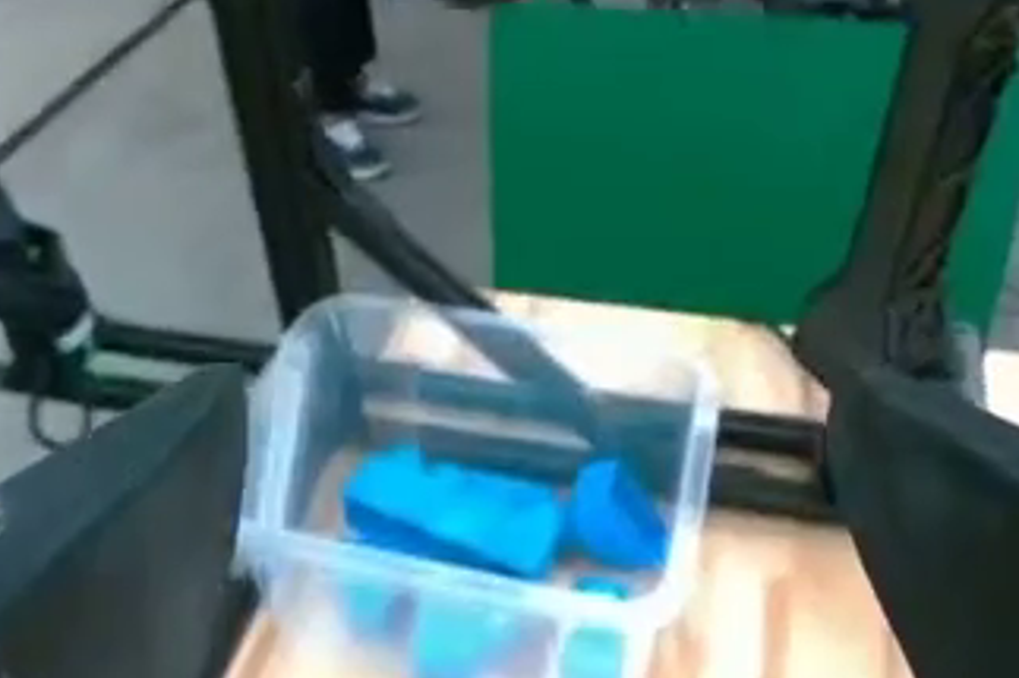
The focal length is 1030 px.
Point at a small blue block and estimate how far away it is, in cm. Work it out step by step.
Pixel: (613, 515)
Edges: (618, 461), (618, 566)
Span in pixels = 566 - 461 = 105 px
True span ≈ 6.1 cm
Distance from the camera = focal length · true span / span in pixels = 1030 · 6.1 / 105 = 59.8 cm
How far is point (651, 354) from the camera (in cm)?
59.6
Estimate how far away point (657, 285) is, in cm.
179.2
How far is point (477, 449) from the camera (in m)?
0.696
